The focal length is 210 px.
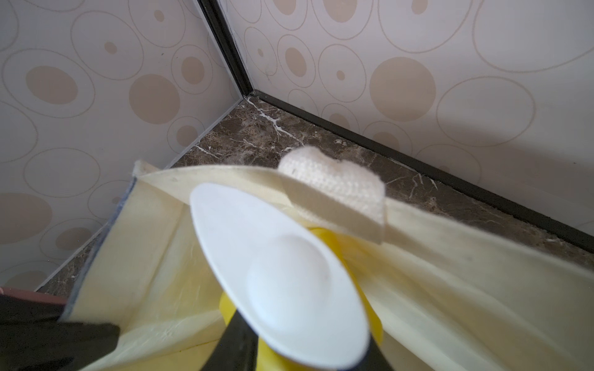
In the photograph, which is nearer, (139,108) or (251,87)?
(139,108)

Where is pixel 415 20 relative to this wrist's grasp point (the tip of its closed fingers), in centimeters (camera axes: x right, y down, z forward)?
(14.8, -24.1, 16.2)

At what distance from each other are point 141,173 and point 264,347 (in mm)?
93

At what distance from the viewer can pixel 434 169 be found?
0.372m

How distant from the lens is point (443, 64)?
0.271 meters

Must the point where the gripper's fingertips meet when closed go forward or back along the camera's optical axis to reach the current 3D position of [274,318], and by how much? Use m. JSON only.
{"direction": "back", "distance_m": 0.040}

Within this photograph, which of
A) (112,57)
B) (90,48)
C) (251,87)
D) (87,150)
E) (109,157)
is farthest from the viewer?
(251,87)

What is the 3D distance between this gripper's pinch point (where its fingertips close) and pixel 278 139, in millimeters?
407

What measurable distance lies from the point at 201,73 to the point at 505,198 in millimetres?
677

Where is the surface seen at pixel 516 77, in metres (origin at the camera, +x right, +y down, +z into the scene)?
(0.249, -0.113, 0.234)

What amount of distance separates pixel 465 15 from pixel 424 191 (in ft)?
0.725

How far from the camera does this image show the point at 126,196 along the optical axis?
0.101 m

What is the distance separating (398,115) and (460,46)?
0.419 ft

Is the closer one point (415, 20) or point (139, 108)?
point (415, 20)

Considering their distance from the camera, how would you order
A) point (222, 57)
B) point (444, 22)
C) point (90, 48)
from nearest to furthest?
1. point (444, 22)
2. point (90, 48)
3. point (222, 57)

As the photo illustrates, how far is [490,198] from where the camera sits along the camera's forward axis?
32.8 cm

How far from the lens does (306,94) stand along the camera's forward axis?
0.487 metres

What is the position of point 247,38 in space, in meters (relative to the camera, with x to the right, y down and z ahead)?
(-0.113, -0.319, 0.485)

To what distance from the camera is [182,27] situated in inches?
18.10

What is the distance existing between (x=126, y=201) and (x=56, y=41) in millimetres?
456

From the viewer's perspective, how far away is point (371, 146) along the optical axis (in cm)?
43.2

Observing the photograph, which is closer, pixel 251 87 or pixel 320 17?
pixel 320 17

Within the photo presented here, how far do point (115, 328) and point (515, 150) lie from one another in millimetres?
445

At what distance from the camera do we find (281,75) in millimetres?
499

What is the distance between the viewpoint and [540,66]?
0.710 feet

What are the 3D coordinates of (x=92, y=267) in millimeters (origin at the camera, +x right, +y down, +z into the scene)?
(-90, 35, 92)

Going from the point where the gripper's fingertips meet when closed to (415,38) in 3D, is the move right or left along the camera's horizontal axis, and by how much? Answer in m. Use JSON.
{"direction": "right", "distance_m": 0.156}
